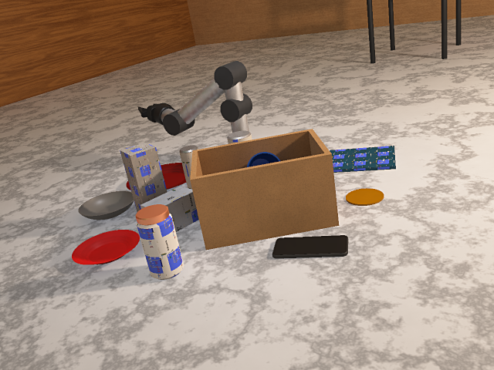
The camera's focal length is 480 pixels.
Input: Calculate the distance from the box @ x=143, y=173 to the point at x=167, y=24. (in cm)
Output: 406.0
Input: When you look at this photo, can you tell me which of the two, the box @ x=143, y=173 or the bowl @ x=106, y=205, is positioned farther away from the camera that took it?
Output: bowl
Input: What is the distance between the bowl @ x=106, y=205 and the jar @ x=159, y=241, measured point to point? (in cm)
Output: 50.3
